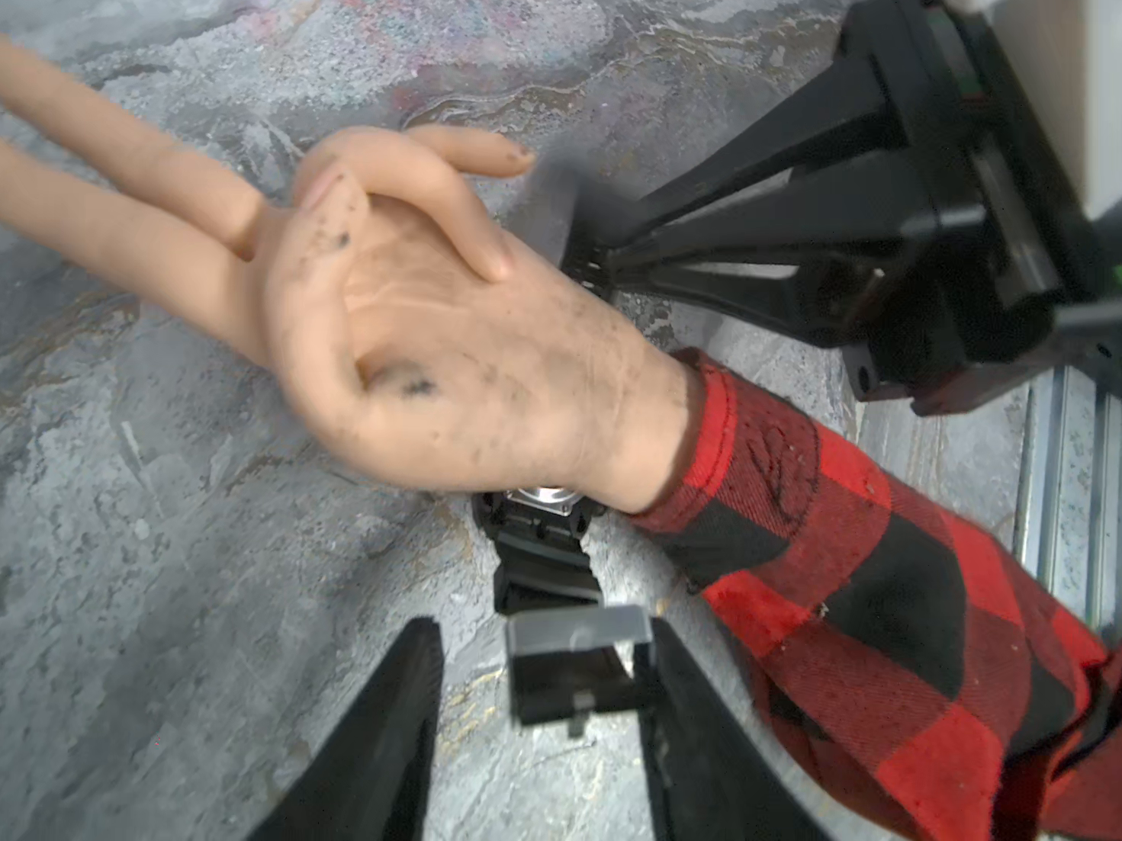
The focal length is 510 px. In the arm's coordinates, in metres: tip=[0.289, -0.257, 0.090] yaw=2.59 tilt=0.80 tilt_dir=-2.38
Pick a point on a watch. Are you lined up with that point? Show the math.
Watch: pixel (541, 528)
Going straight down, the gripper lands at: (538, 649)
Error right in the picture: about 0.011 m
Error up in the picture: about 0.021 m
Picture right, in the arm's axes = (cos(yaw), sin(yaw)) = (cos(2.59), sin(2.59)) = (-0.852, 0.524)
Picture up, in the arm's axes = (-sin(yaw), cos(yaw)) = (-0.524, -0.852)
Move = error right * picture right + error up * picture up = 0.011 * (-0.852, 0.524) + 0.021 * (-0.524, -0.852) = (-0.020, -0.012) m
Goal = tip + move = (0.289, -0.257) + (-0.020, -0.012) = (0.269, -0.269) m
Length of the move = sqrt((-0.020)^2 + (-0.012)^2) = 0.023 m
Lined up (within 0.02 m)? 0.023 >= 0.02, so no
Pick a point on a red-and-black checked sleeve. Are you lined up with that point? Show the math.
Red-and-black checked sleeve: pixel (887, 559)
Going straight down, the gripper lands at: (538, 649)
Error right in the picture: about 0.114 m
Error up in the picture: about 0.011 m
Picture right, in the arm's axes = (cos(yaw), sin(yaw)) = (cos(2.59), sin(2.59)) = (-0.852, 0.524)
Picture up, in the arm's axes = (-sin(yaw), cos(yaw)) = (-0.524, -0.852)
Move = error right * picture right + error up * picture up = 0.114 * (-0.852, 0.524) + 0.011 * (-0.524, -0.852) = (-0.103, 0.050) m
Goal = tip + move = (0.289, -0.257) + (-0.103, 0.050) = (0.186, -0.207) m
Length of the move = sqrt((-0.103)^2 + 0.050^2) = 0.114 m
Lined up (within 0.02 m)? 0.114 >= 0.02, so no
